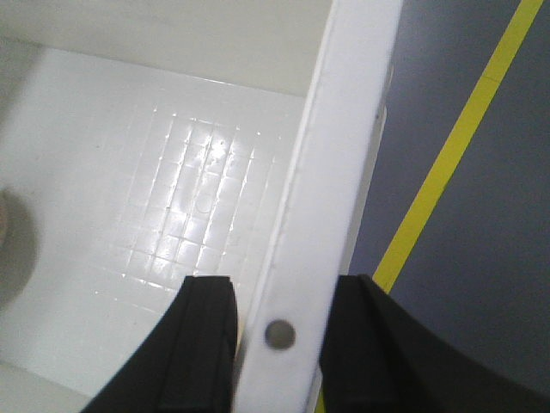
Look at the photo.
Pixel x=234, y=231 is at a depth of 32.0 cm.
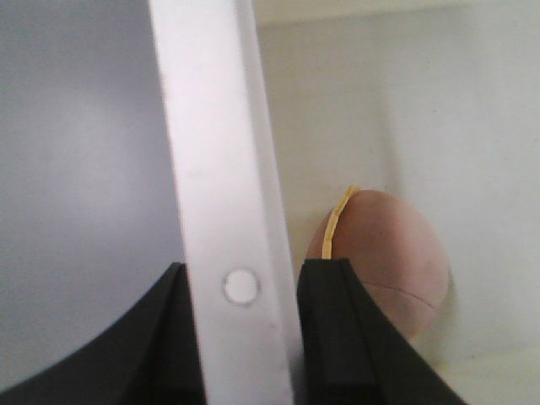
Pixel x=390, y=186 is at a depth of 30.4 cm.
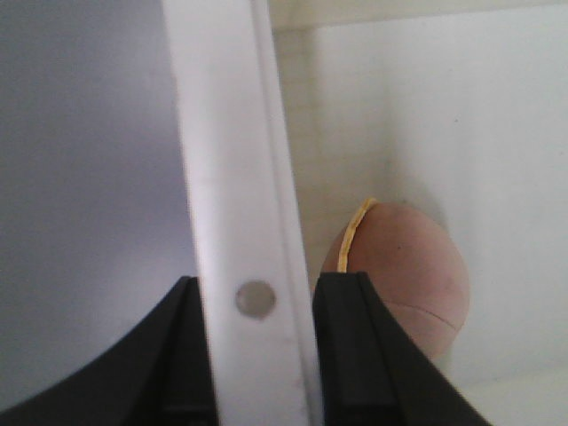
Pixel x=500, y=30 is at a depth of 30.3 cm.
